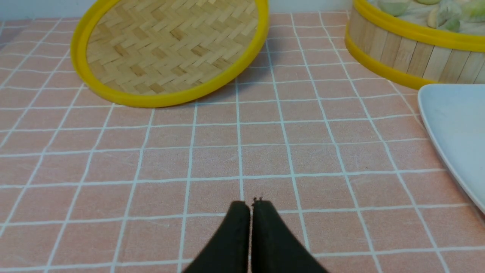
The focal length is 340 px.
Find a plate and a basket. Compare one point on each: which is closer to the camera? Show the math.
Plate: pixel (454, 129), depth ≈ 35.1 cm
Basket: pixel (409, 52), depth ≈ 39.8 cm
Depths: 35.1 < 39.8
Closer: plate
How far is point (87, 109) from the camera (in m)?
0.388
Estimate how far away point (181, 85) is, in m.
0.402
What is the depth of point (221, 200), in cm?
29.2
